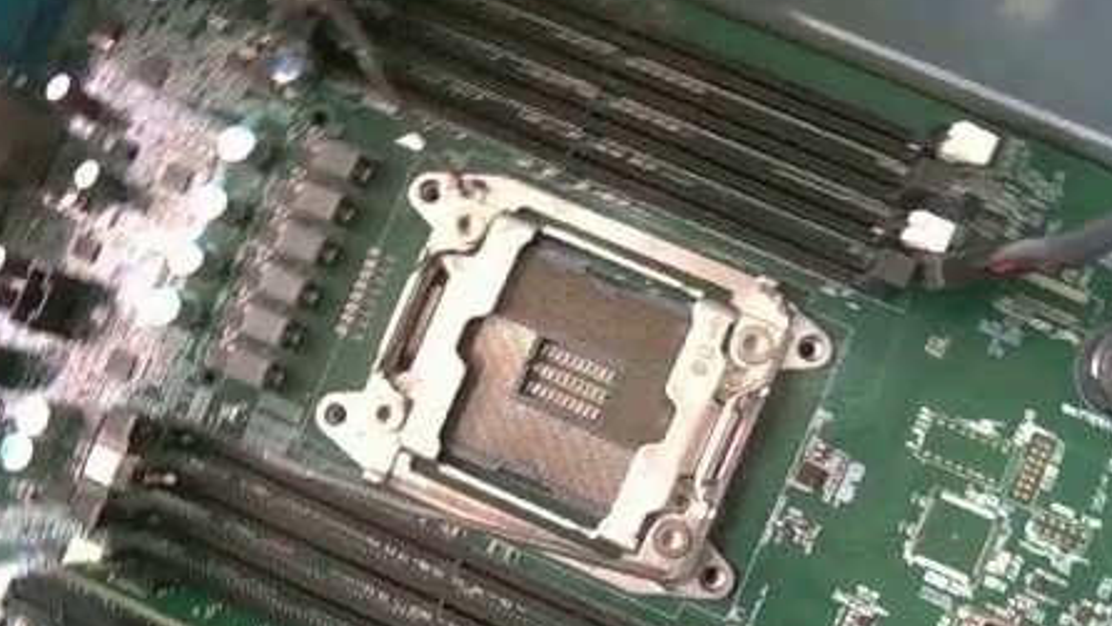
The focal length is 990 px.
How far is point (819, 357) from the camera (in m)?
0.22
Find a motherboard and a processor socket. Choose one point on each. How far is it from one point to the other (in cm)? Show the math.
Motherboard: pixel (447, 367), depth: about 22.1 cm
Processor socket: pixel (569, 382), depth: about 22.3 cm
Difference in the image plane: about 2.8 cm
Depth difference = 22.3 - 22.1 = 0.2 cm
Distance = sqrt(difference in the image plane^2 + depth difference^2) = sqrt(2.8^2 + 0.2^2) = 2.8 cm
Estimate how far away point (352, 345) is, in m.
0.23
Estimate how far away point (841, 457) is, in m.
0.22
